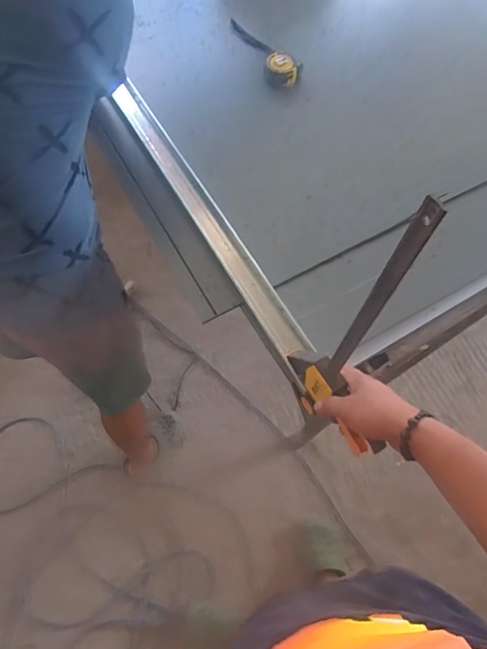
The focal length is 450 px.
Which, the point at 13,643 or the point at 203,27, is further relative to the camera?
the point at 13,643

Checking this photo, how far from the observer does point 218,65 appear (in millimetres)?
940

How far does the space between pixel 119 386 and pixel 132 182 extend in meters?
0.522

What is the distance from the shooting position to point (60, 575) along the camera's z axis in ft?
4.359

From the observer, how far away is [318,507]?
4.613 feet

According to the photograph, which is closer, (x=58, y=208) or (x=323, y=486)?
(x=58, y=208)

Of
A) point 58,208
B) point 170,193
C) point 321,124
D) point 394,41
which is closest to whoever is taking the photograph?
point 58,208

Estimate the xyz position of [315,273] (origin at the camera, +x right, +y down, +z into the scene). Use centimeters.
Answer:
(12.2, -8.6, 75.5)

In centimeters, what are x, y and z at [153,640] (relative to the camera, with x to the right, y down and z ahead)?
(-25.4, 89.5, 126.2)

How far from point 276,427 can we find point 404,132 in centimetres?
96.6

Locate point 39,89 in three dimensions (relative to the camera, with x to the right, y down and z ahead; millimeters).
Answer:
(-266, -308, 583)

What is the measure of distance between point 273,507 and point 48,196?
44.80 inches

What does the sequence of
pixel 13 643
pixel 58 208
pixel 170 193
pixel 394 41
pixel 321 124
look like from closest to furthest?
pixel 58 208, pixel 170 193, pixel 321 124, pixel 394 41, pixel 13 643

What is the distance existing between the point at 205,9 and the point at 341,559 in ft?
4.971

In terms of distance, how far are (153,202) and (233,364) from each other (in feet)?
2.886

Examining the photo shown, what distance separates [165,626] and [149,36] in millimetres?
1522

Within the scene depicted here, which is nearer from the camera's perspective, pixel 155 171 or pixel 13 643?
pixel 155 171

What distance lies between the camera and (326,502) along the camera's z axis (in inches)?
55.76

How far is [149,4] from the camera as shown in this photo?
996mm

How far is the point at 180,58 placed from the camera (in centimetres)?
93.9

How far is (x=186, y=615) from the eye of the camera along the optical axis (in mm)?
1304

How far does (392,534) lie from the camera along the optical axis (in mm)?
1359

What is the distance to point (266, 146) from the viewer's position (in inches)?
33.24
